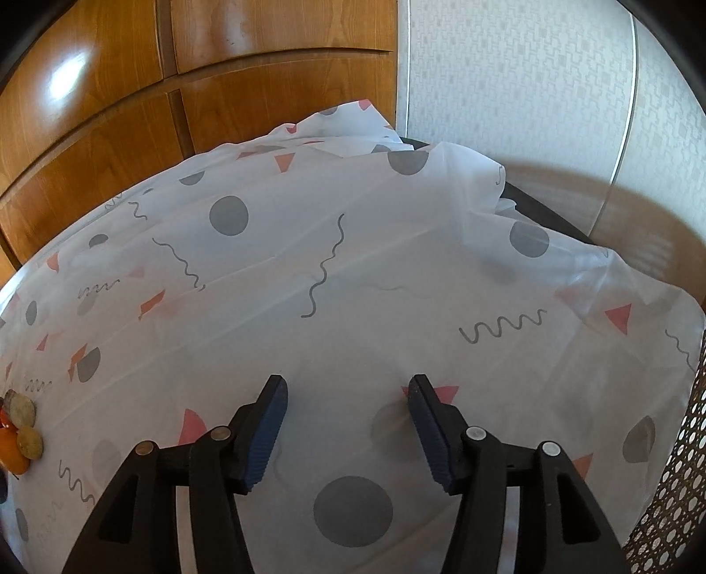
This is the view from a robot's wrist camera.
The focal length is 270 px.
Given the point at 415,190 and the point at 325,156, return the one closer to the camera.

point at 415,190

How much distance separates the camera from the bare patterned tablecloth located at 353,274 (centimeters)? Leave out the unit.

16

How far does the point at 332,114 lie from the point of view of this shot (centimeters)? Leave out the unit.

27

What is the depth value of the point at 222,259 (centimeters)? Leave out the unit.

18

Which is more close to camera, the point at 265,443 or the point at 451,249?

point at 265,443

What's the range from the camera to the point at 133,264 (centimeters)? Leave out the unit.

18

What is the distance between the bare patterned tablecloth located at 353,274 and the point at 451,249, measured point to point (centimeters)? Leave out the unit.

7

